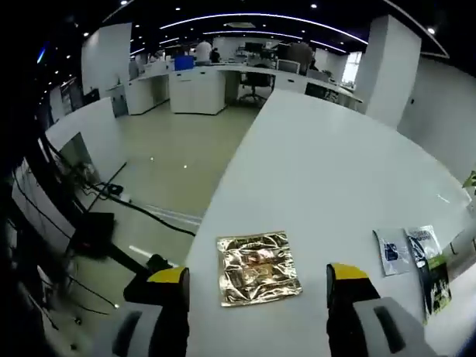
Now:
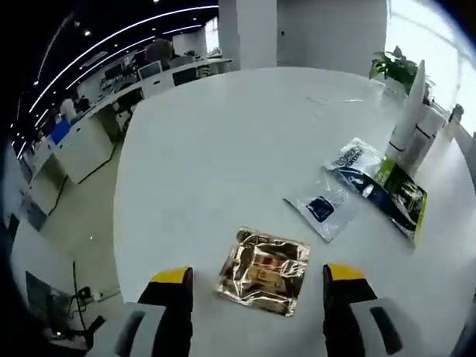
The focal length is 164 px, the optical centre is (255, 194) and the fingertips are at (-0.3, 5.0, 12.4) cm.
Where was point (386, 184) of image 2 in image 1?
[432, 270]
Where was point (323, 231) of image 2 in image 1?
[386, 268]
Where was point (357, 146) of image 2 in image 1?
[428, 231]
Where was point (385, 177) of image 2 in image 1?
[434, 265]
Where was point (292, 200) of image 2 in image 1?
[379, 234]
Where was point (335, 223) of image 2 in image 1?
[394, 268]
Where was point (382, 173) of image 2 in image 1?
[434, 260]
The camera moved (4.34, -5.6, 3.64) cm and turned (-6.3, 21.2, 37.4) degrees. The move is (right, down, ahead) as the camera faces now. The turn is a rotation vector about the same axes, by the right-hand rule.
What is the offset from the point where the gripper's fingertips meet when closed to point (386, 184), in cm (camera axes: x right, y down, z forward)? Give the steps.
Match in image 1: (432, 270)
Lens distortion: too large to triangulate
Depth: about 16.1 cm
Right of the camera: about 16.8 cm
Down from the camera: about -1.2 cm
Offset = (right, down, depth) - fingertips = (16.8, -1.2, 16.1) - (-0.3, 5.0, 12.4) = (17.1, -6.2, 3.7) cm
If I closed now, would that point be between the fingertips? no
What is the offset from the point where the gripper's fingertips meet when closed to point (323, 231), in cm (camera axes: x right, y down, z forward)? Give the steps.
Match in image 1: (386, 268)
Lens distortion: too large to triangulate
Depth: about 13.7 cm
Right of the camera: about 6.2 cm
Down from the camera: about 3.4 cm
Offset = (right, down, depth) - fingertips = (6.2, 3.4, 13.7) - (-0.3, 5.0, 12.4) = (6.5, -1.6, 1.3) cm
If I closed now, would that point be between the fingertips? no
